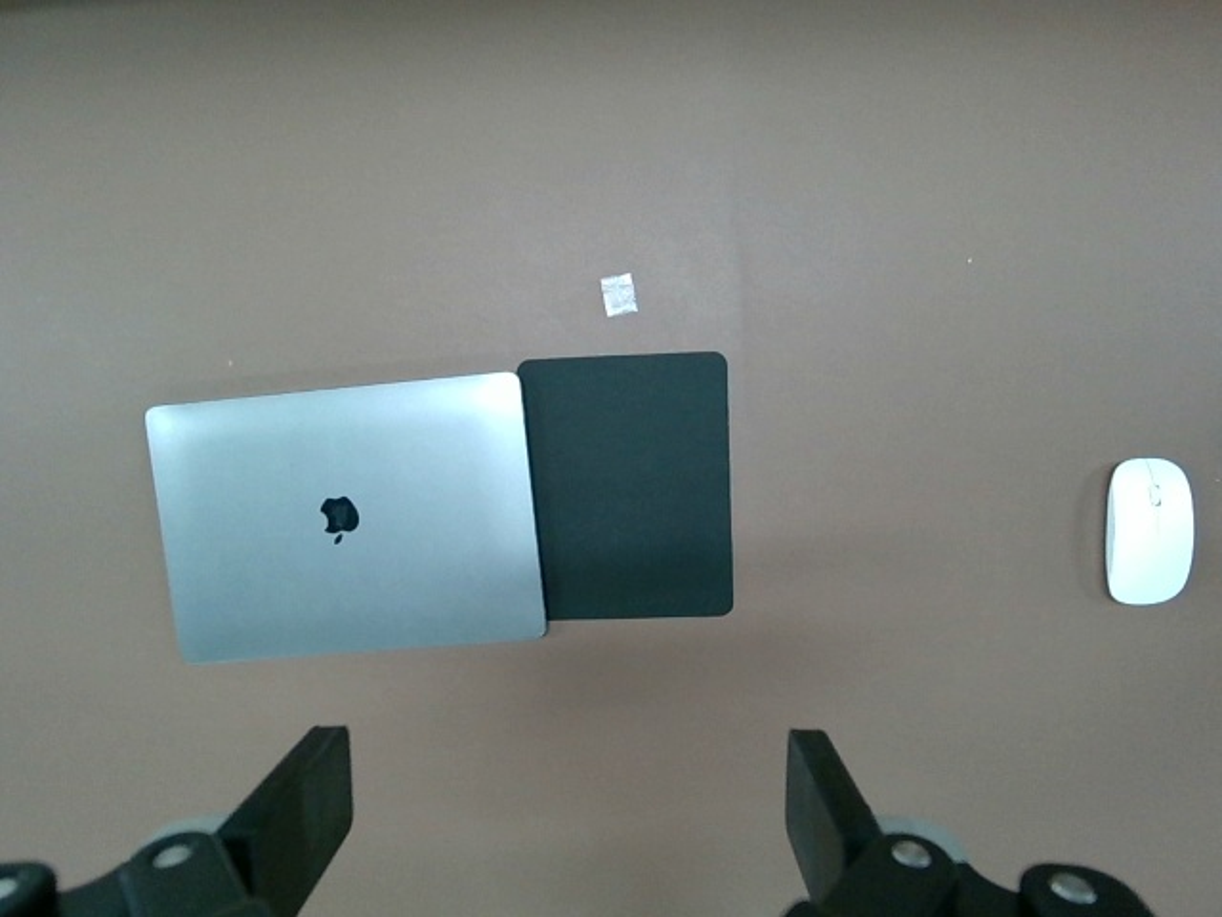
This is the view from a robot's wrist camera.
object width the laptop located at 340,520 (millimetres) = 208
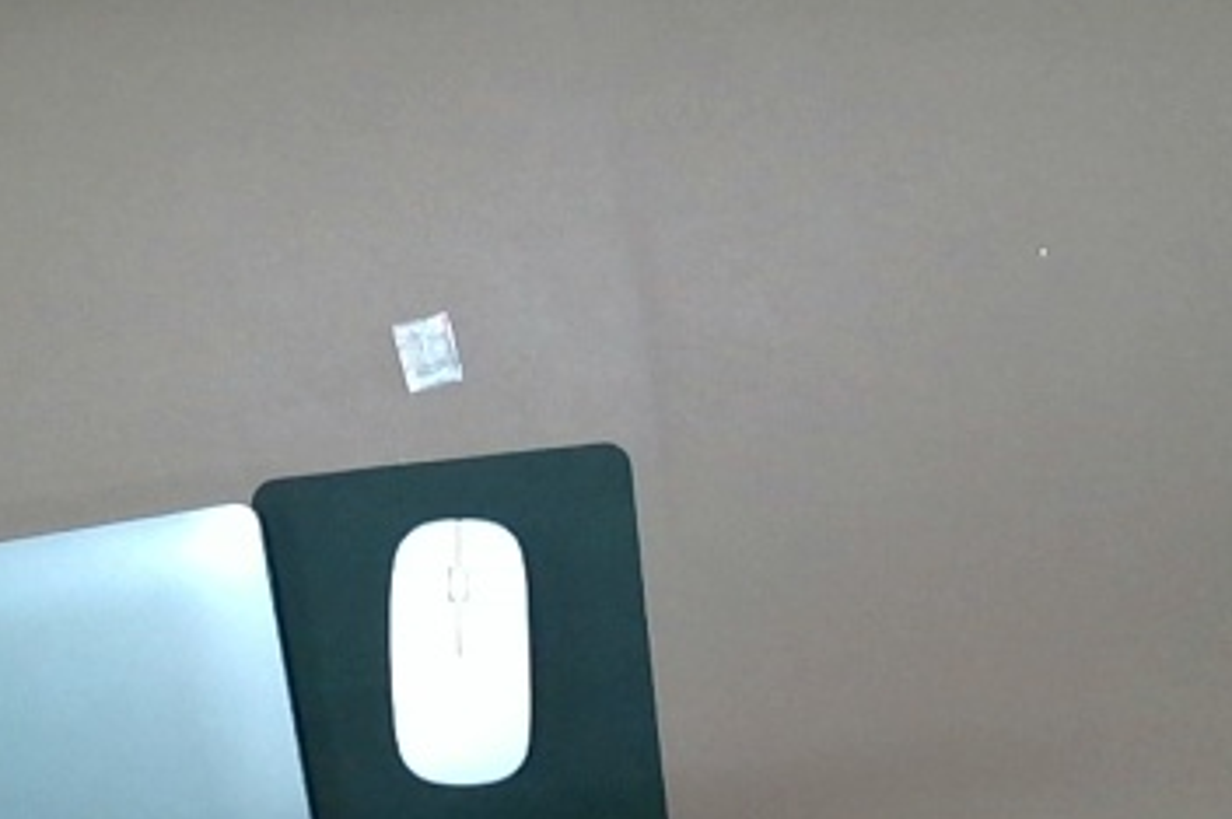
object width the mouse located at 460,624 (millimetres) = 60
